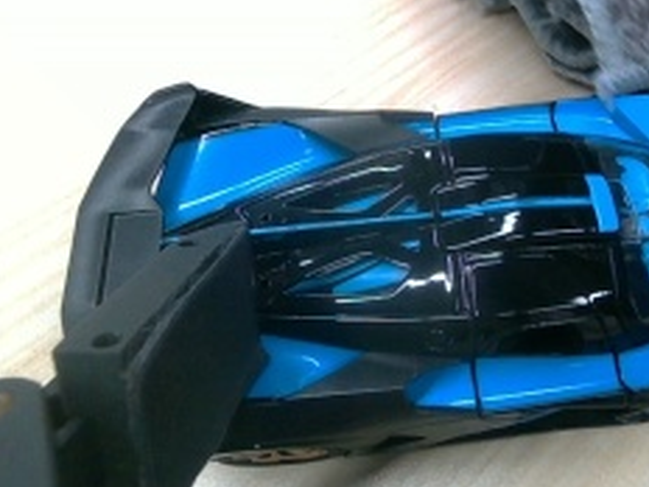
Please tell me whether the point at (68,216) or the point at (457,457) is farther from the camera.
the point at (68,216)

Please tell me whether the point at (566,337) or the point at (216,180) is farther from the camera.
the point at (216,180)

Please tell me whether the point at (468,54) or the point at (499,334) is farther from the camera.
the point at (468,54)

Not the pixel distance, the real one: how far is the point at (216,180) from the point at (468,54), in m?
0.085 m

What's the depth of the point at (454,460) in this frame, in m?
0.117 m

